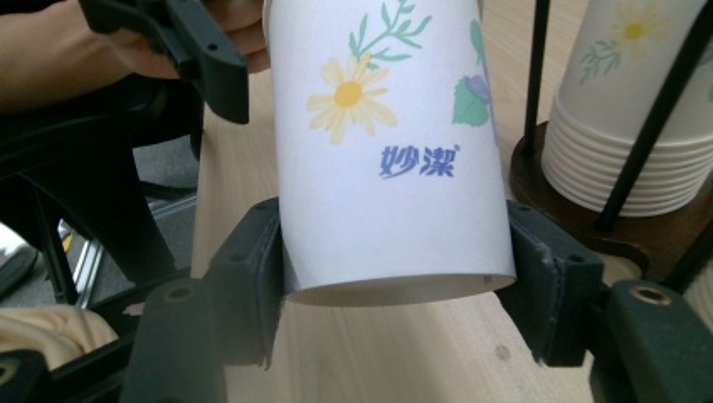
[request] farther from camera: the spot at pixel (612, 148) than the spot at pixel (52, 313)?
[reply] No
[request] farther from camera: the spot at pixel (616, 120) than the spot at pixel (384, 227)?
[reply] Yes
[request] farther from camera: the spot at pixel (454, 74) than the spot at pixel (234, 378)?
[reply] No
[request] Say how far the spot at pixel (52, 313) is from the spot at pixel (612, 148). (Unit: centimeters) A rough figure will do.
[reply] About 40 centimeters
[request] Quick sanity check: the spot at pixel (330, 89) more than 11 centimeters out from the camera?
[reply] No
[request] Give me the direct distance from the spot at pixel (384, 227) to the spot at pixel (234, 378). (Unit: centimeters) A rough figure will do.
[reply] About 16 centimeters
